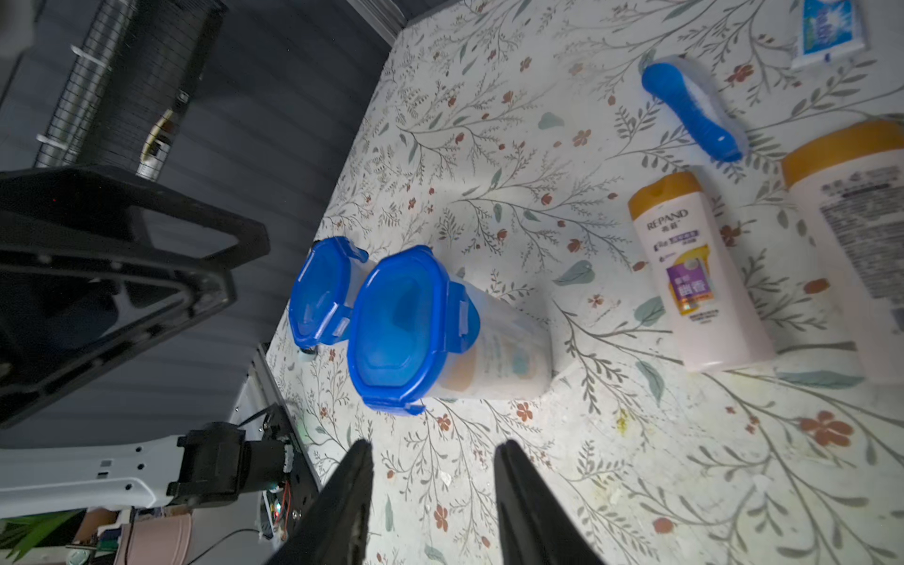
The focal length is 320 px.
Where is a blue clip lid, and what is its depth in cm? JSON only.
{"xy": [415, 320], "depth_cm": 16.4}
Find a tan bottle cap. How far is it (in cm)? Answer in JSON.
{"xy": [676, 185], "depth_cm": 21.4}
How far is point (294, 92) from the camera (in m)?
0.63
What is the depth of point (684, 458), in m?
0.19
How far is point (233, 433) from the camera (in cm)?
42.0
